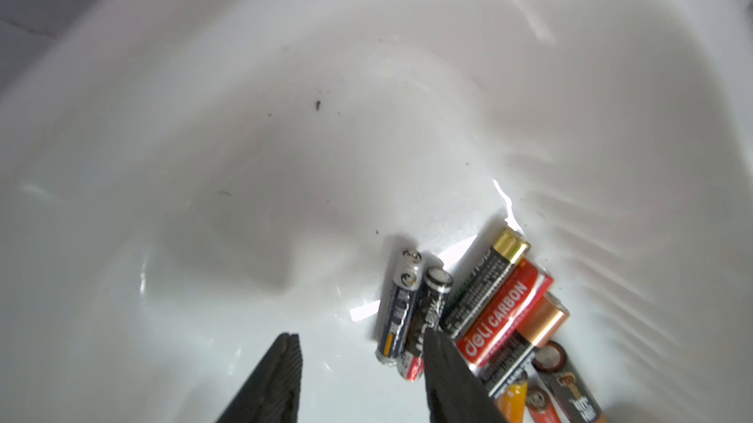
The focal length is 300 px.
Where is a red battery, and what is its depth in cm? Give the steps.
Location: (529, 281)
Opposite edges: (488, 304), (516, 326)
Size in the image = √((516 - 488)² + (326 - 304)²) = 36 px
True size ≈ 1.3 cm
Distance = focal length · true size / size in the image = 300 · 1.3 / 36 = 10.8 cm
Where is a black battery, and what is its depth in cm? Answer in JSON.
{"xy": [408, 273], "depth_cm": 11.1}
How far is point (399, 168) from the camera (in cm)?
9.9
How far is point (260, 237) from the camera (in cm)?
10.3
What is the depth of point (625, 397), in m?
0.14
